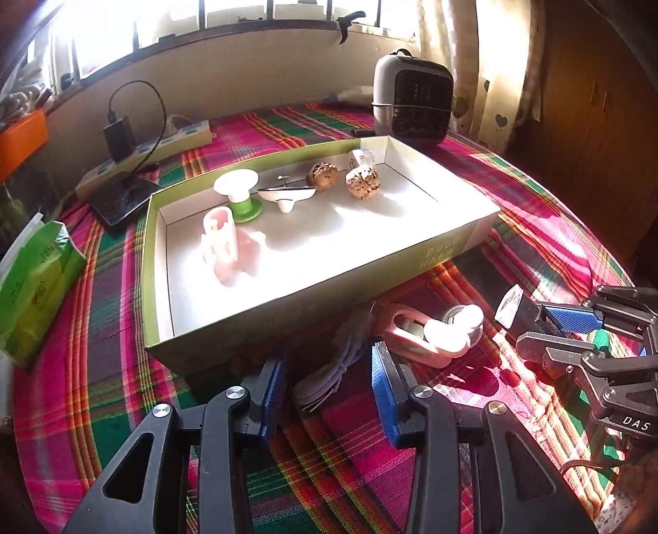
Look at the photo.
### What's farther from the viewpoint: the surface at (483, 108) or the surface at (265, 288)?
Between the surface at (265, 288) and the surface at (483, 108), the one that lies farther from the camera is the surface at (483, 108).

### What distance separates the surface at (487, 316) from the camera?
The surface at (487, 316) has a depth from the camera of 5.7 inches.

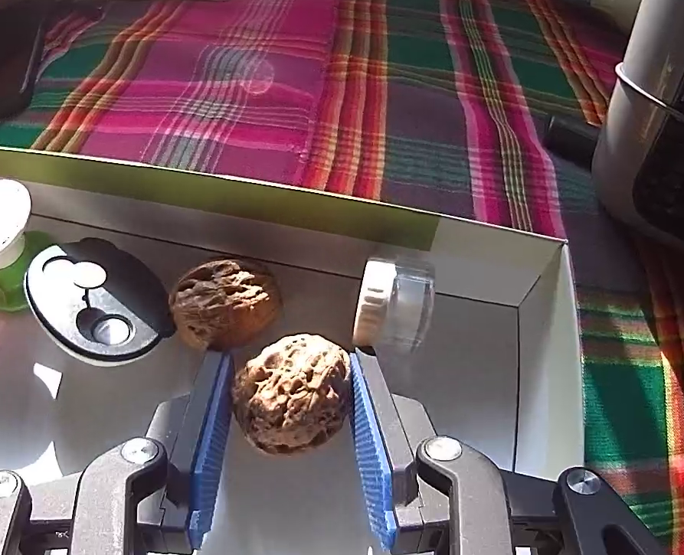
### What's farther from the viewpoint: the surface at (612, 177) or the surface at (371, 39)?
Between the surface at (371, 39) and the surface at (612, 177), the one that lies farther from the camera is the surface at (371, 39).

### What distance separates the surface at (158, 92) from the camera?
The surface at (158, 92) has a depth from the camera of 8.0 inches.

